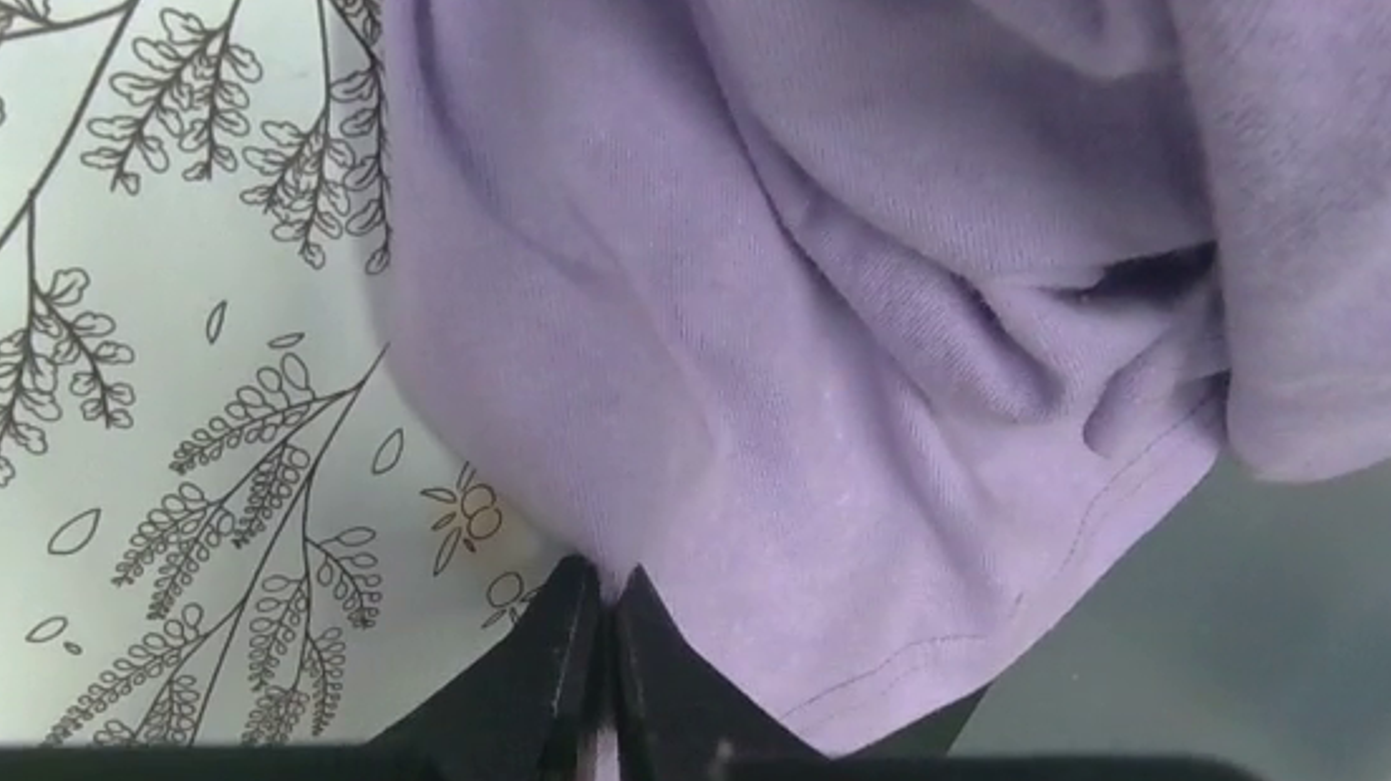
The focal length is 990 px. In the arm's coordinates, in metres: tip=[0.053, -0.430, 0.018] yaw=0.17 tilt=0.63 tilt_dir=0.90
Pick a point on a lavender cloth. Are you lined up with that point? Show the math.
Lavender cloth: at (792, 142)
Going straight down, the gripper lands at: (595, 576)
Error right in the picture ≈ 0.014 m
Error up in the picture ≈ 0.066 m
Picture right, in the arm's axes = (cos(yaw), sin(yaw)) = (cos(0.17), sin(0.17)) = (0.986, 0.169)
Picture up, in the arm's axes = (-sin(yaw), cos(yaw)) = (-0.169, 0.986)
Move = error right × picture right + error up × picture up = 0.014 × (0.986, 0.169) + 0.066 × (-0.169, 0.986) = (0.003, 0.067) m
Target = tip + move = (0.053, -0.430) + (0.003, 0.067) = (0.056, -0.363) m
Length of the move = √(0.003² + 0.067²) = 0.067 m
Lined up (within 0.02 m)? 0.067 ≥ 0.02, so no
